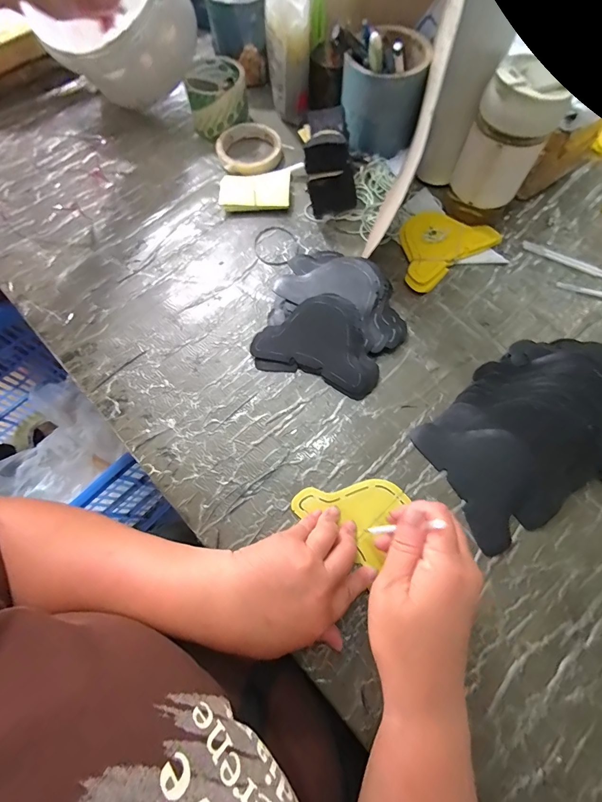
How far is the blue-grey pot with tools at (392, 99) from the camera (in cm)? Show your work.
Endpoints: (394, 25), (365, 154)
True size ≈ 17.3 cm
Size in pixels = √((394 − 365)² + (154 − 25)²) = 132 px
Focal length ≈ 350 px
Depth = focal length × true size ÷ size in pixels = 350 × 17.3 ÷ 132 = 45.9 cm
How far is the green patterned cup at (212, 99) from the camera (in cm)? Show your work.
Endpoints: (214, 56), (214, 141)
True size ≈ 12.6 cm
Size in pixels = 141 − 56 = 85 px
Depth = focal length × true size ÷ size in pixels = 350 × 12.6 ÷ 85 = 51.9 cm
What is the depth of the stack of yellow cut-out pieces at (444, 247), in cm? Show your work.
Endpoints: (408, 286), (493, 228)
True size ≈ 13.4 cm
Size in pixels = √((493 − 408)² + (286 − 228)²) = 103 px
Depth = focal length × true size ÷ size in pixels = 350 × 13.4 ÷ 103 = 45.5 cm
